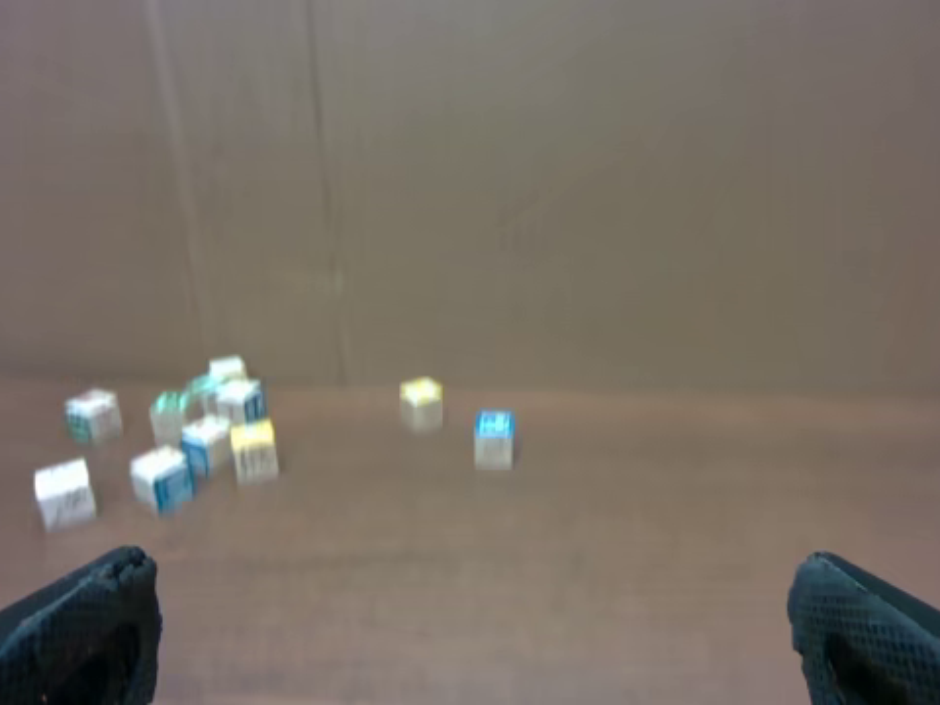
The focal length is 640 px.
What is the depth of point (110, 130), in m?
0.58
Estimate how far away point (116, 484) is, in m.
0.47
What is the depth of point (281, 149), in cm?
57.9
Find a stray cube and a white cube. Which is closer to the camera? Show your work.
Stray cube: pixel (61, 480), depth ≈ 43.4 cm
White cube: pixel (93, 414), depth ≈ 53.6 cm
Depths: 43.4 < 53.6
Closer: stray cube
